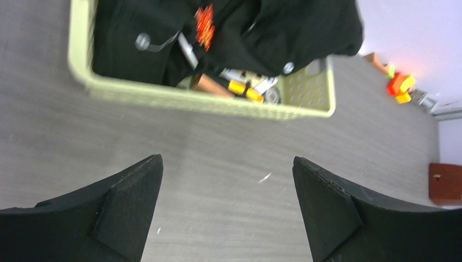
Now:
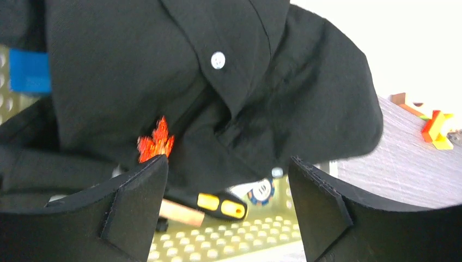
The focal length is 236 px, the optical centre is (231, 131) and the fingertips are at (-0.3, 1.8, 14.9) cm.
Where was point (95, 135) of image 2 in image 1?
out of view
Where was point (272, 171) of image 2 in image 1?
[284, 67]
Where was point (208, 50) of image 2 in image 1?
out of view
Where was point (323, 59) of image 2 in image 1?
out of view
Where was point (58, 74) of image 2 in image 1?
out of view
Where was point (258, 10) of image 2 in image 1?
out of view
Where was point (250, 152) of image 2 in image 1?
[268, 50]
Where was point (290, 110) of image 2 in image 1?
[299, 14]
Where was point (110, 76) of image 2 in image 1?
out of view
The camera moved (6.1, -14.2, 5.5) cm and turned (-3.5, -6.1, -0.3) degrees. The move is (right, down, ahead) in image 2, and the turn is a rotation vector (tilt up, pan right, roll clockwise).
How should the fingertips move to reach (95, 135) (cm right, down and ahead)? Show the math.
Same point in image 1: out of view, so can't triangulate
Estimated depth ≈ 15.6 cm
Right of the camera = (x - centre x) * depth / focal length = (95 - 231) * 15.6 / 236 = -9.0 cm
Down from the camera = (y - centre y) * depth / focal length = (135 - 131) * 15.6 / 236 = 0.3 cm
From the fingertips = (right, down, depth) - fingertips = (-9.0, 0.3, 15.6) - (-0.3, 1.8, 14.9) = (-8.7, -1.5, 0.7) cm
Would the fingertips close on that exact spot? no
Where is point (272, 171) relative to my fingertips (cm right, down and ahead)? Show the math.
Same point in image 1: (284, 67)
Lens distortion: small
With the camera's turn undone = (284, 67) rotated by (3.5, 6.1, 0.3) degrees = (313, 49)
Shift in y = 49 - 171 = -122 px
Pixels from centre = 49 - 131 = -82 px
Depth = (focal length * move down - pixels from centre * move ahead) / shift = (236 * (-14.2) - (-82) * 5.5) / (-122) = (-3351.2 - (-451)) / (-122) = -2900.2 / (-122) = 23.8 cm
Right of the camera = (x - centre x) * depth / focal length = (272 - 231) * 23.8 / 236 = 4.1 cm
Down from the camera = (y - centre y) * depth / focal length = (171 - 131) * 23.8 / 236 = 4.0 cm
From the fingertips = (right, down, depth) - fingertips = (4.1, 4.0, 23.8) - (-0.3, 1.8, 14.9) = (4.4, 2.2, 8.9) cm
Would the fingertips close on that exact spot? no
